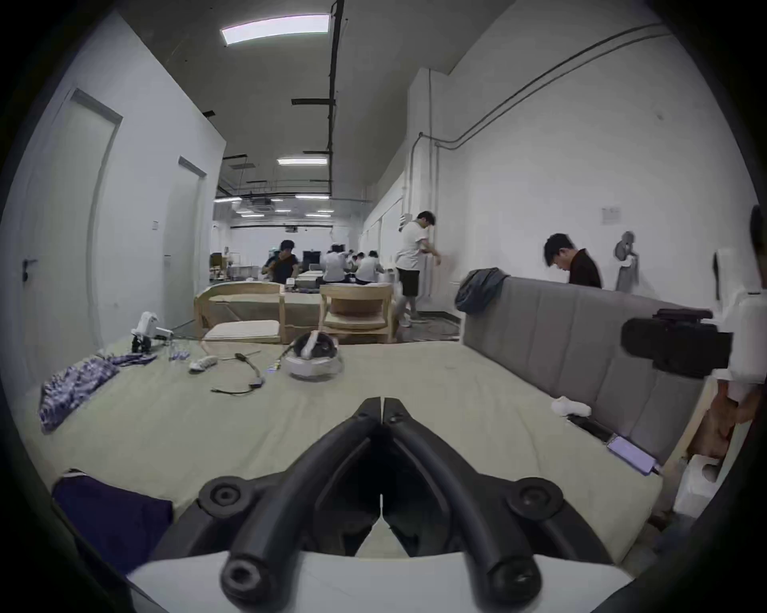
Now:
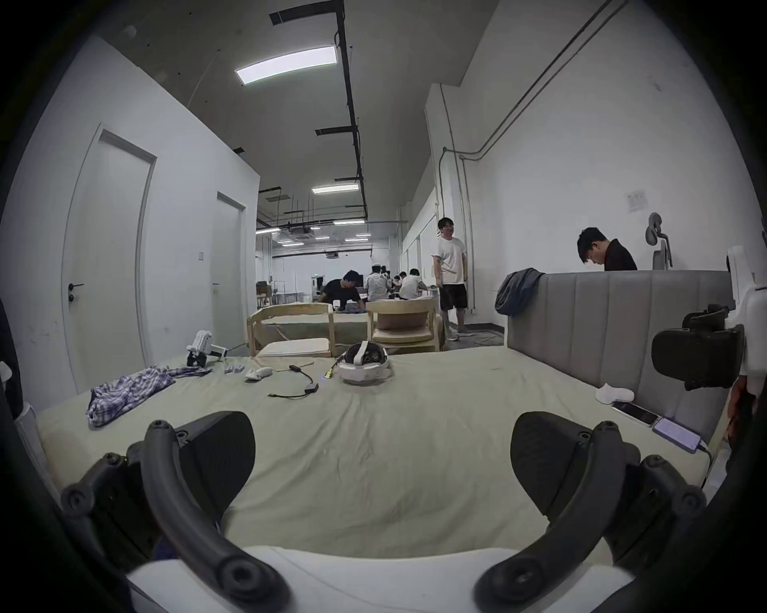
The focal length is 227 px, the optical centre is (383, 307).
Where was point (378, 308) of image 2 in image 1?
[333, 292]
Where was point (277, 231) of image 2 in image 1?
[238, 201]
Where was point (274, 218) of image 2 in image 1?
[236, 187]
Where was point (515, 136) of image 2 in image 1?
[496, 132]
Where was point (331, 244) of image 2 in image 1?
[292, 218]
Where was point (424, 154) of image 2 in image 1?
[399, 137]
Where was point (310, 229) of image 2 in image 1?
[272, 201]
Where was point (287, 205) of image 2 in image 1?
[251, 174]
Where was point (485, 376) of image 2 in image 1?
[439, 376]
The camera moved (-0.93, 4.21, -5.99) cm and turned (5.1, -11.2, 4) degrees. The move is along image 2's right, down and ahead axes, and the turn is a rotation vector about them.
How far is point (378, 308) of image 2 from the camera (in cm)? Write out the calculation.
Match in image 1: (333, 292)
Lens distortion: small
Without the rotation = (333, 292) rotated by (-5.1, 11.2, -4) degrees = (378, 314)
Parallax in y = 314 - 308 = 6 px, too small to triangulate
Estimated depth ≈ 162.6 cm
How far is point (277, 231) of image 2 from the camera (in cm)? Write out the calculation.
Match in image 1: (238, 201)
Lens distortion: too large to triangulate
Estimated depth ≈ 707.1 cm
